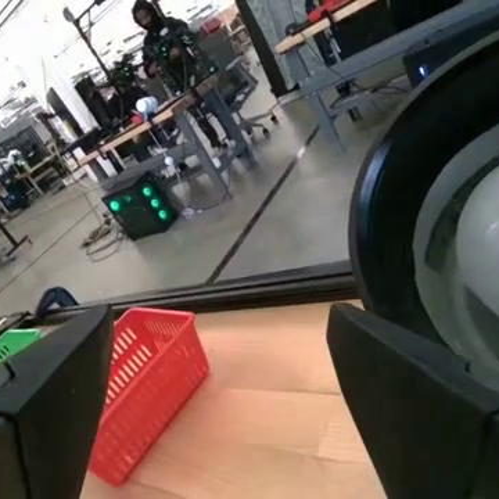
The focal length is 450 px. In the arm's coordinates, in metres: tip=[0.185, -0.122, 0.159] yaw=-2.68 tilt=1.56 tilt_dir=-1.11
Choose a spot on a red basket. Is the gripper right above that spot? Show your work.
Red basket: at (146, 374)
Where the gripper would land: below the image
Offset right in the image ≈ -0.122 m
Offset up in the image ≈ 0.198 m
Image right, in the arm's axes = (cos(yaw), sin(yaw)) = (cos(-2.68), sin(-2.68)) = (-0.895, -0.445)
Image up, in the arm's axes = (-sin(yaw), cos(yaw)) = (0.445, -0.895)
Move = offset right × image right + offset up × image up = -0.122 × (-0.895, -0.445) + 0.198 × (0.445, -0.895) = (0.197, -0.123) m
Goal = tip + move = (0.185, -0.122) + (0.197, -0.123) = (0.382, -0.245) m
Length of the move = √(0.197² + (-0.123)²) = 0.232 m
Lined up (within 0.02 m)? 0.232 ≥ 0.02, so no
